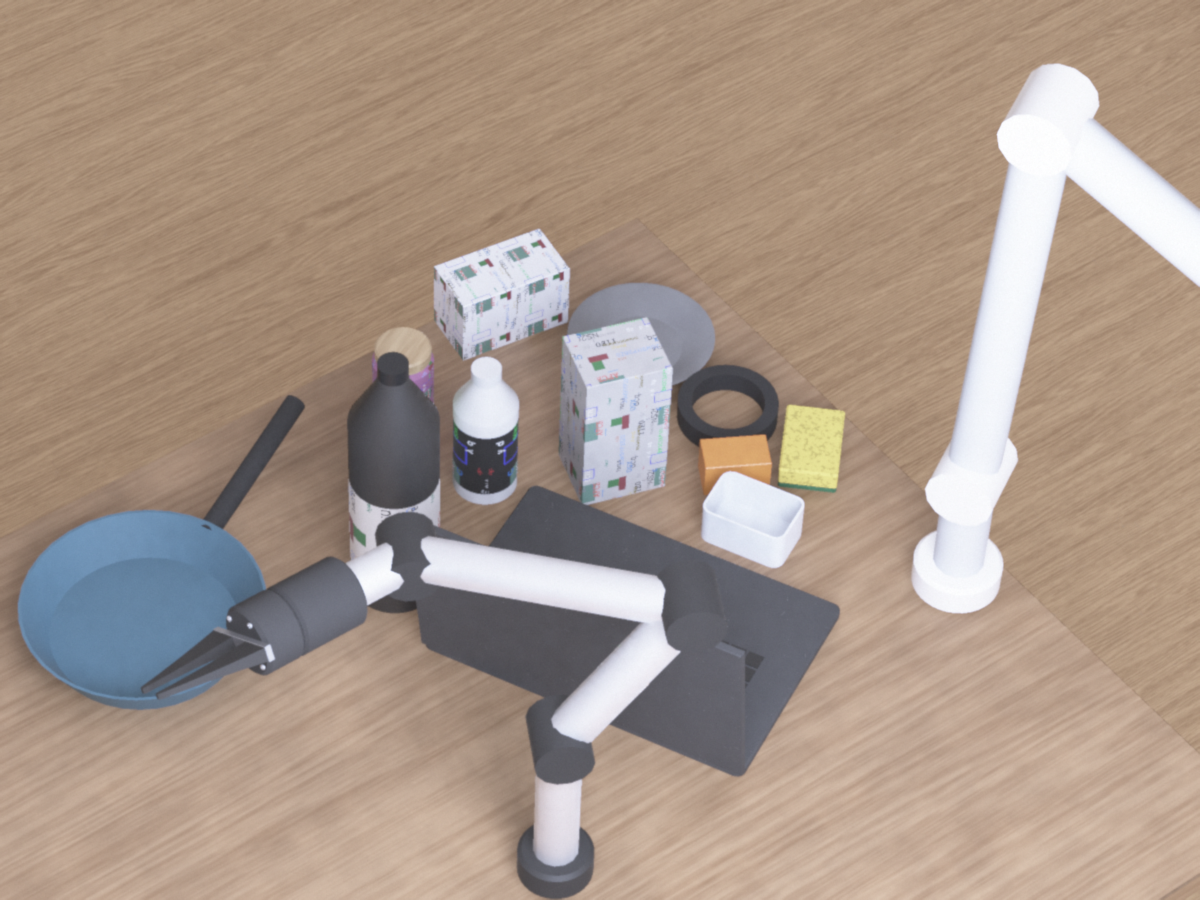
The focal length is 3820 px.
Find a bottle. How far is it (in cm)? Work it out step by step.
Position in the image: (485, 435)
Edges: (453, 430), (517, 430)
Span in the image = 517 - 453 = 64 px
Actual span ~ 6.4 cm
Depth = focal length * actual span / span in the image = 3820 * 6.4 / 64 = 382.0 cm
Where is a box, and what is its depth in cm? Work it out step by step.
Position in the image: (501, 294)
Edges: (434, 318), (569, 269)
Span in the image = sqrt((569 - 434)**2 + (318 - 269)**2) = 144 px
Actual span ~ 15.4 cm
Depth = focal length * actual span / span in the image = 3820 * 15.4 / 144 = 408.5 cm
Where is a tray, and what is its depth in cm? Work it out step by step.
Position in the image: (752, 519)
Edges: (705, 500), (798, 538)
Span in the image = sqrt((798 - 705)**2 + (538 - 500)**2) = 100 px
Actual span ~ 10.3 cm
Depth = focal length * actual span / span in the image = 3820 * 10.3 / 100 = 393.5 cm
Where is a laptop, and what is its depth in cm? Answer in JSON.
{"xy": [576, 642], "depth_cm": 357.0}
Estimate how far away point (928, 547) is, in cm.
378.6
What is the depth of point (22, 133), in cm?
535.9
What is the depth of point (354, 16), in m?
5.547
